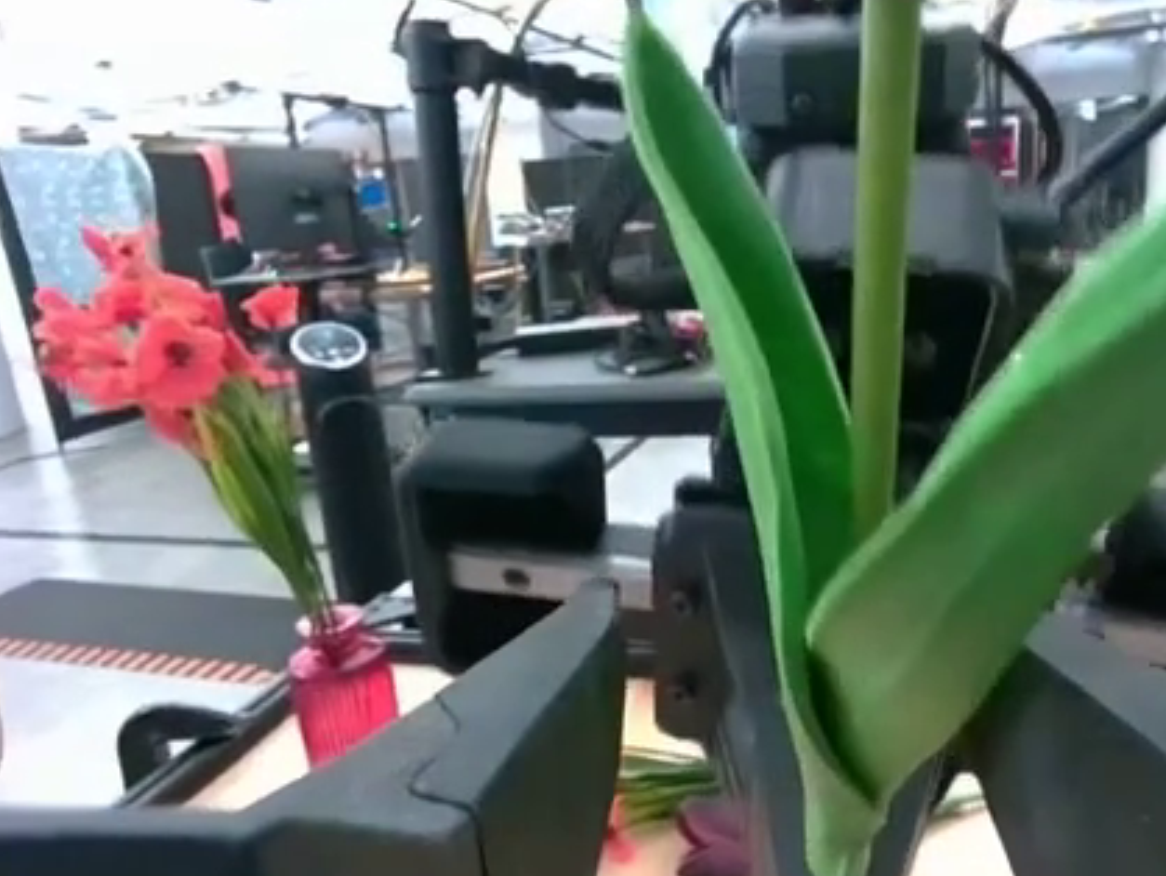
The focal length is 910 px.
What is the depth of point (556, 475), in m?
0.183
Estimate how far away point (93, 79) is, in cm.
489.5
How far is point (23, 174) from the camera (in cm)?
485.1
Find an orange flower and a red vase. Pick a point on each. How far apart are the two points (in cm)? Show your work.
Orange flower: pixel (179, 352), depth ~ 35.4 cm
Red vase: pixel (341, 668), depth ~ 46.8 cm
Offset in the image plane ~ 15.1 cm
Depth offset = 46.8 - 35.4 = 11.4 cm
Total distance = sqrt(offset in the image plane**2 + depth offset**2) = sqrt(15.1**2 + 11.4**2) = 18.9 cm
